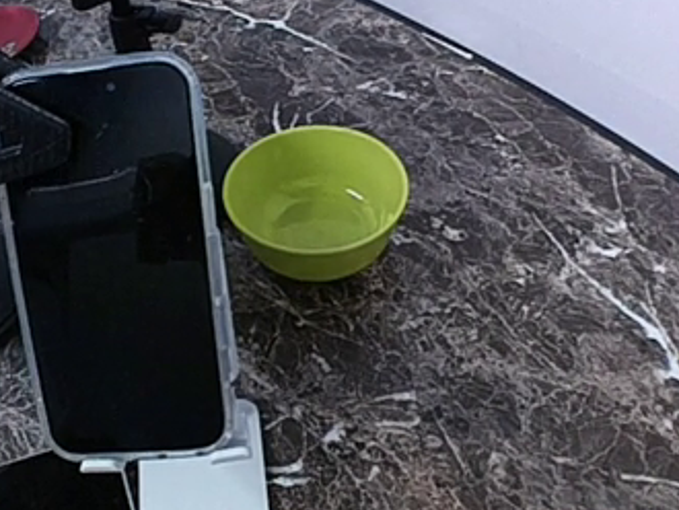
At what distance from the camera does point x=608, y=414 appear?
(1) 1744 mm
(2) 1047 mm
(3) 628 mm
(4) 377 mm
4
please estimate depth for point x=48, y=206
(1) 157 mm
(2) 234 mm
2
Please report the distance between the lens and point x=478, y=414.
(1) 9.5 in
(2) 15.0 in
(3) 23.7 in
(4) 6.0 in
2
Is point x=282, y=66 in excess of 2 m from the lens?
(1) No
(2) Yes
1
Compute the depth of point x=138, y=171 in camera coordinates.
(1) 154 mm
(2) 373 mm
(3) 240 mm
3
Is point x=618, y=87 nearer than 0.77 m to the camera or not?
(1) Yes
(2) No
1
